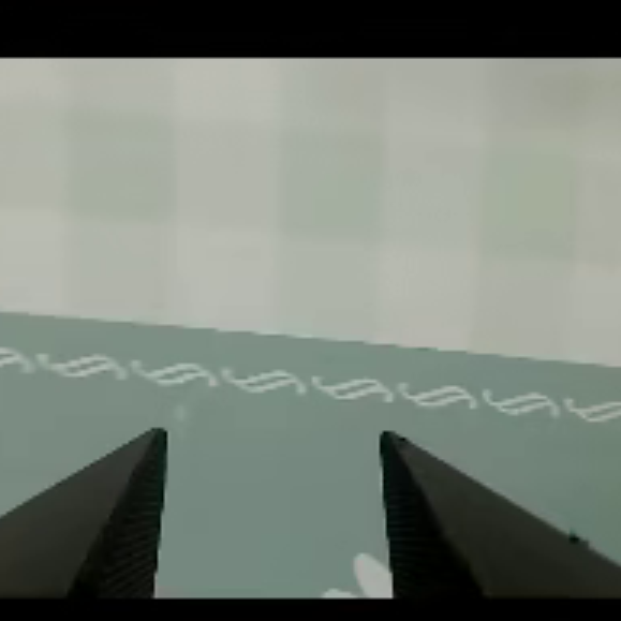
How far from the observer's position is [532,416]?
1.038 feet

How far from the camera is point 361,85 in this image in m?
0.293

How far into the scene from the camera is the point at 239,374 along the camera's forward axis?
0.987 feet

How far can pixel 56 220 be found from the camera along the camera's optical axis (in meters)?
0.287

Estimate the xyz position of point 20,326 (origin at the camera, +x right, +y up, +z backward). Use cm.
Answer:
(-10.9, -0.6, -28.9)

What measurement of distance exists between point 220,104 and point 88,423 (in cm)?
13.1

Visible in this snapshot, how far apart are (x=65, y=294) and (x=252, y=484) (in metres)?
0.104

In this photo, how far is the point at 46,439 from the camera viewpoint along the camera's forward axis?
11.58 inches

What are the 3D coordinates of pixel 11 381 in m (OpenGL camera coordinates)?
(-0.114, -0.027, -0.291)

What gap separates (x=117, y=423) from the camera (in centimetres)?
29.7

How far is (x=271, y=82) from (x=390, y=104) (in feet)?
0.149

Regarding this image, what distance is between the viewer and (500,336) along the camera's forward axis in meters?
0.311

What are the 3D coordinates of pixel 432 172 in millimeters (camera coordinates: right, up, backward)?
(47, 53, -300)

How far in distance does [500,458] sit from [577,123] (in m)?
0.136

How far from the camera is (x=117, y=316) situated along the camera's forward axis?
0.293m

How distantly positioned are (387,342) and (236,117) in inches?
4.09

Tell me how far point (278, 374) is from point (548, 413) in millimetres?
112

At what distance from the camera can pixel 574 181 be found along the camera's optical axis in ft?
1.009
